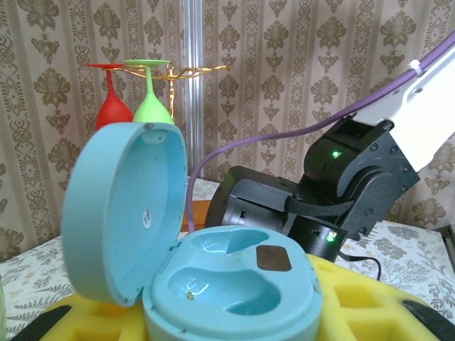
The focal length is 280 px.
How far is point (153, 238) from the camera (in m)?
0.08
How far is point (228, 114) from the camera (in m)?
0.86
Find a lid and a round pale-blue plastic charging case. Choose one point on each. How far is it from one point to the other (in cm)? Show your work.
Lid: pixel (124, 206), depth ~ 6.5 cm
Round pale-blue plastic charging case: pixel (202, 287), depth ~ 6.7 cm
Gap in the image plane ~ 2.7 cm
Depth gap = 6.7 - 6.5 = 0.2 cm
Total distance = sqrt(gap in the image plane**2 + depth gap**2) = sqrt(2.7**2 + 0.2**2) = 2.7 cm
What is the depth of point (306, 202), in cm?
22.2
